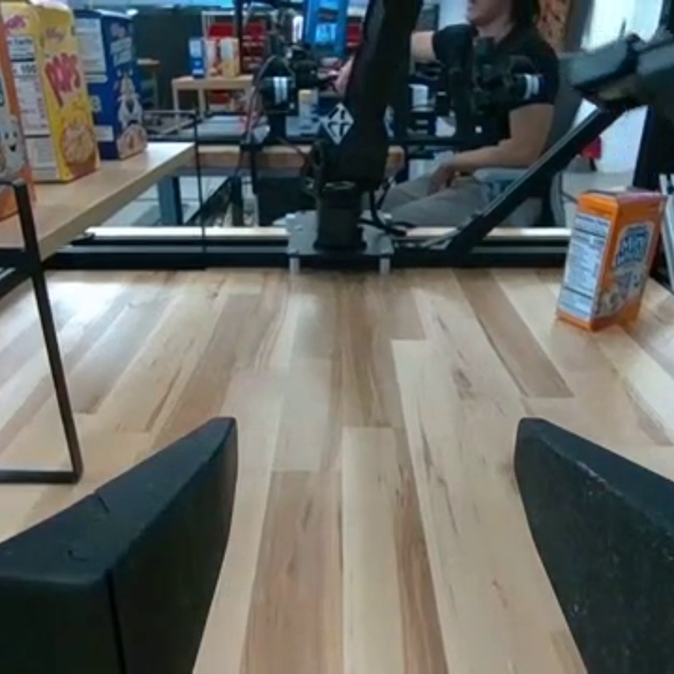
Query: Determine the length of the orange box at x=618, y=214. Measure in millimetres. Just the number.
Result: 128
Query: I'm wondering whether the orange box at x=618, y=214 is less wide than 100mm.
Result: Yes.
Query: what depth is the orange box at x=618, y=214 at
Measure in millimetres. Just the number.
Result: 519
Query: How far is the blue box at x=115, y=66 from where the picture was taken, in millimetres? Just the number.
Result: 530
